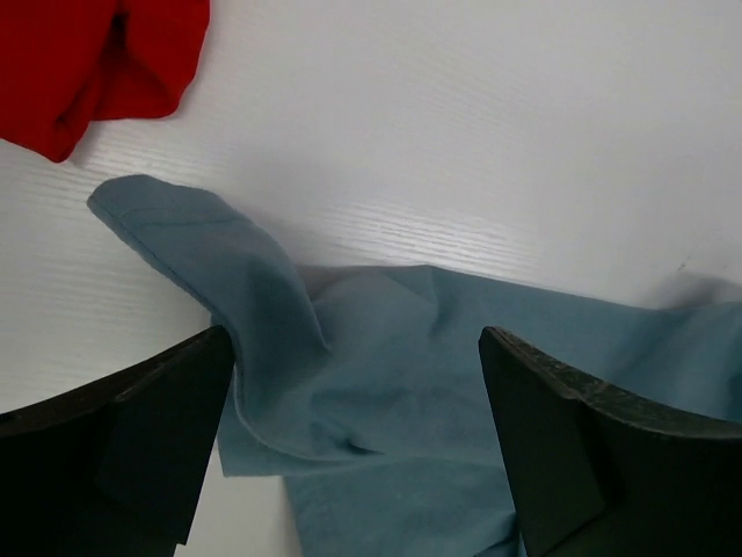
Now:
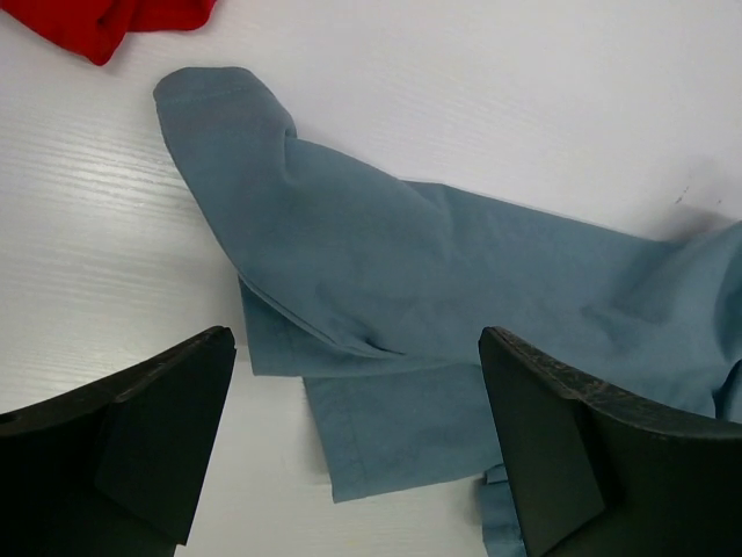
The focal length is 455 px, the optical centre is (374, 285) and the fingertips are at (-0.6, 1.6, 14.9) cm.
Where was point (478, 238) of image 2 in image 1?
[466, 321]
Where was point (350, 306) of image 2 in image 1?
[326, 408]
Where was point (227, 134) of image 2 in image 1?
[195, 232]
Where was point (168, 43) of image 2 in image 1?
[137, 131]
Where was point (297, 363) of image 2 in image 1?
[271, 464]
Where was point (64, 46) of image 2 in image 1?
[20, 144]
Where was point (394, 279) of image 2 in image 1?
[375, 373]
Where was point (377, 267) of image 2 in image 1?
[356, 362]
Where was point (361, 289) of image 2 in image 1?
[340, 388]
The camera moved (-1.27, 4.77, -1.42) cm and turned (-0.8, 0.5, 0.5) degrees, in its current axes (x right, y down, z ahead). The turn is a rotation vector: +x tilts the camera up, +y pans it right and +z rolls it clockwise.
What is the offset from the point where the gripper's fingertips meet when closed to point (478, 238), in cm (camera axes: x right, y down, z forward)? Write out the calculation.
Match in image 1: (466, 321)
Lens distortion: small
Corrected for the turn = (466, 321) rotated by (0.8, -0.5, -0.5) degrees = (462, 314)
Shift in y = 314 - 238 = 76 px
Pixels from centre = 314 - 285 = 29 px
Depth = (focal length * move down - pixels from centre * move ahead) / shift = (455 * 4.77 - 29 * (-1.42)) / 76 = (2170.35 - (-41.18)) / 76 = 2211.53 / 76 = 29.1 cm
Right of the camera = (x - centre x) * depth / focal length = (478 - 374) * 29.1 / 455 = 6.7 cm
Down from the camera = (y - centre y) * depth / focal length = (238 - 285) * 29.1 / 455 = -3.0 cm
From the fingertips = (right, down, depth) - fingertips = (6.7, -3.0, 29.1) - (-0.6, 1.6, 14.9) = (7.3, -4.6, 14.2) cm
Between the fingers? no
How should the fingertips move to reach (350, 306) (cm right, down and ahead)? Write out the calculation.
Match in image 1: (326, 408)
Lens distortion: small
Corrected for the turn = (326, 408) rotated by (0.8, -0.5, -0.5) degrees = (323, 402)
Shift in y = 402 - 306 = 96 px
Pixels from centre = 402 - 285 = 117 px
Depth = (focal length * move down - pixels from centre * move ahead) / shift = (455 * 4.77 - 117 * (-1.42)) / 96 = (2170.35 - (-166.14)) / 96 = 2336.49 / 96 = 24.3 cm
Right of the camera = (x - centre x) * depth / focal length = (350 - 374) * 24.3 / 455 = -1.3 cm
Down from the camera = (y - centre y) * depth / focal length = (306 - 285) * 24.3 / 455 = 1.1 cm
From the fingertips = (right, down, depth) - fingertips = (-1.3, 1.1, 24.3) - (-0.6, 1.6, 14.9) = (-0.7, -0.5, 9.4) cm
Between the fingers? no
